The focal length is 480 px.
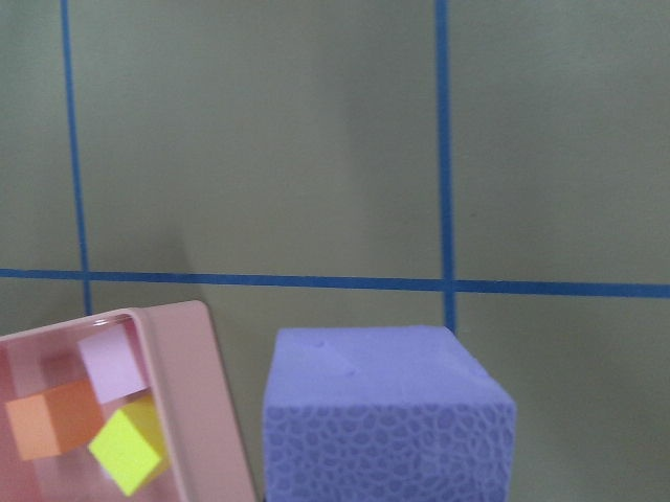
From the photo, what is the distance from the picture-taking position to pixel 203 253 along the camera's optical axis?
0.473 m

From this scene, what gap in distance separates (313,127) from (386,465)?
0.361 meters

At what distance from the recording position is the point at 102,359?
0.443 m

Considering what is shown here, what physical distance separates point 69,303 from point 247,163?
27.6 centimetres

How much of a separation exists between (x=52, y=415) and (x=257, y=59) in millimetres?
401

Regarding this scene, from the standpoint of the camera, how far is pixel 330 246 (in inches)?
16.78

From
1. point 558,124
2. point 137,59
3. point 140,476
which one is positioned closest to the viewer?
point 558,124

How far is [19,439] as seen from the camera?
495 mm

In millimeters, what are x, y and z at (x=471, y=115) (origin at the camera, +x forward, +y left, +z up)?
(376, -106, 104)

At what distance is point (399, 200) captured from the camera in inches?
15.79

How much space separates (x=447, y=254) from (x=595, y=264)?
0.349 ft

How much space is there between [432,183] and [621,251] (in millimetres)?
145

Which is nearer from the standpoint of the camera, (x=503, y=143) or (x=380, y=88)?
(x=503, y=143)

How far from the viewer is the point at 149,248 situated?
49.7 centimetres

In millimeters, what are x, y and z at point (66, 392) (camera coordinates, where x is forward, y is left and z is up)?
(499, 278, -149)

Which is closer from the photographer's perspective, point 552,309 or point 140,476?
point 552,309

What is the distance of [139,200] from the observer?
1.629 ft

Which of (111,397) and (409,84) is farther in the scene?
(111,397)

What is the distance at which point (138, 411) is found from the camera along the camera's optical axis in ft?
1.473

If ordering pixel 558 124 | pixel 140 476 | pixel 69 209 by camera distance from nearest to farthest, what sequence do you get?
1. pixel 558 124
2. pixel 140 476
3. pixel 69 209

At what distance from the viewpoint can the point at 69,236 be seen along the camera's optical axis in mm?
535

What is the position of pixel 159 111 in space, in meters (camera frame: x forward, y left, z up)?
(0.480, 0.175, 0.137)

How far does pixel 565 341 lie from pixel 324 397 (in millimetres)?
320
